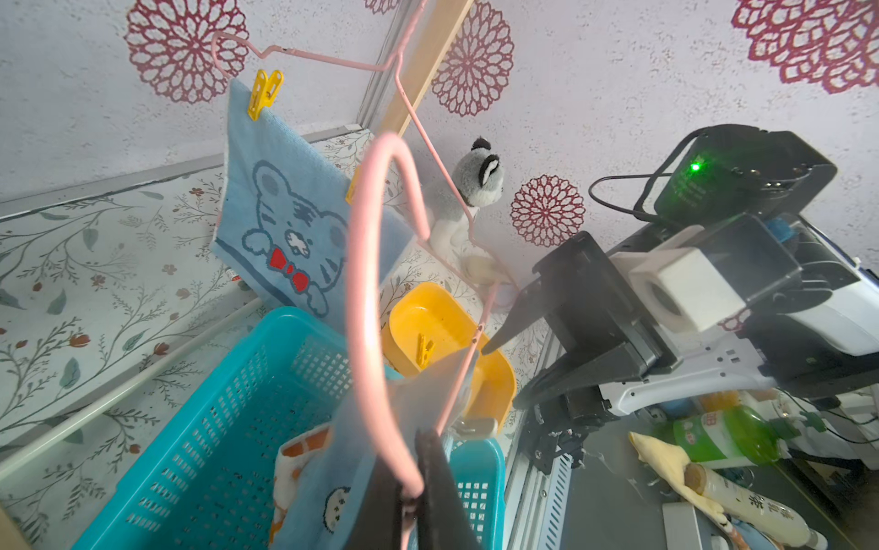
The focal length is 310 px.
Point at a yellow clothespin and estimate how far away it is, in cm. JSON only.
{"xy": [267, 86], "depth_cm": 30.2}
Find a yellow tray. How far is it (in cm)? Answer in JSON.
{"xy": [428, 312], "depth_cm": 61.0}
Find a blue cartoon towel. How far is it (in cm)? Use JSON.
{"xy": [282, 228], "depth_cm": 40.5}
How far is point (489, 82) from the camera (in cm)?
69.8
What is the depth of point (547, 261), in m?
0.253
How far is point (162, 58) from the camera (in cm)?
42.1
